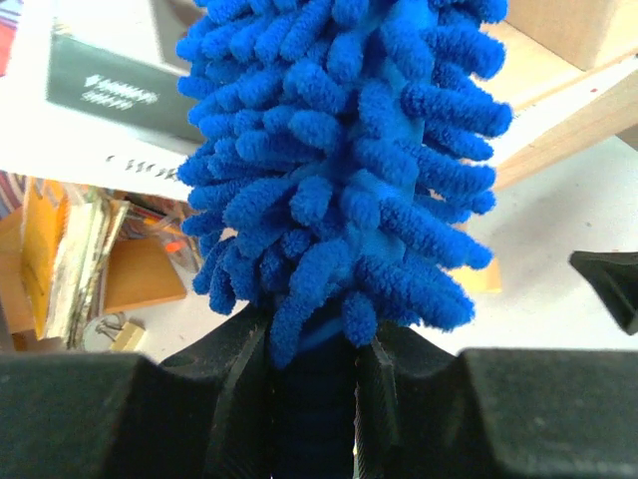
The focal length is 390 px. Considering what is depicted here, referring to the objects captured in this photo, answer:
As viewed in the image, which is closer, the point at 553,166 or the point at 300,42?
the point at 300,42

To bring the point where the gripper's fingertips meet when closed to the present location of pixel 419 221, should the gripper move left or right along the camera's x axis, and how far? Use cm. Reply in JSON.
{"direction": "right", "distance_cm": 2.5}

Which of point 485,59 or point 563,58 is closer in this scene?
point 485,59

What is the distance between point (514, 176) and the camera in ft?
1.59

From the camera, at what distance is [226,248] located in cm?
10.9

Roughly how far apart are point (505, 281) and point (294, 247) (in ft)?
1.71

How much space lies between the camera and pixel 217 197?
0.348 feet

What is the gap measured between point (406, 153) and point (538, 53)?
0.42m

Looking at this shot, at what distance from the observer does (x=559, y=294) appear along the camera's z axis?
515 mm

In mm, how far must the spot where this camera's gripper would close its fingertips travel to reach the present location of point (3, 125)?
167

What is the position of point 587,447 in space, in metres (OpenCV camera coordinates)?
(0.021, 0.016, 0.030)

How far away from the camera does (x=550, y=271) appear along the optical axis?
534 millimetres

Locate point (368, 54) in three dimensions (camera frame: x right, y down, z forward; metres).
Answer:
(0.012, -0.043, 0.091)

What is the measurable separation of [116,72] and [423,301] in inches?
7.26

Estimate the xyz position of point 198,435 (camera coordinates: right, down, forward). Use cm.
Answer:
(-1.6, 2.6, 5.2)

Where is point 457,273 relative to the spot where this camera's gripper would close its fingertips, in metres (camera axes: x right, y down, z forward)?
(0.199, 0.032, 0.411)

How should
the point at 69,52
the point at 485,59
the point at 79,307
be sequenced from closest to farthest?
the point at 485,59 → the point at 69,52 → the point at 79,307

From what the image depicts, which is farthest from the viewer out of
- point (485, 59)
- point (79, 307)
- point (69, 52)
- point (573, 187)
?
point (573, 187)

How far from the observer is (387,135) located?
0.09m

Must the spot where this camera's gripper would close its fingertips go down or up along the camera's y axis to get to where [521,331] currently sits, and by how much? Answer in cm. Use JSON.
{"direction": "down", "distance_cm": 10.2}

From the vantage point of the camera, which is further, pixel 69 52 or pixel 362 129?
pixel 69 52

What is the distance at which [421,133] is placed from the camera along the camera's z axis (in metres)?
0.10

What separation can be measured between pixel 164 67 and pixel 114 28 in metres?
0.03

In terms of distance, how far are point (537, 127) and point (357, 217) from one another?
50.7 centimetres

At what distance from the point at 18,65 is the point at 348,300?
0.774 feet

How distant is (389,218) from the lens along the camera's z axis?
0.09 m

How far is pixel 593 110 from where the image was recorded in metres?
0.51
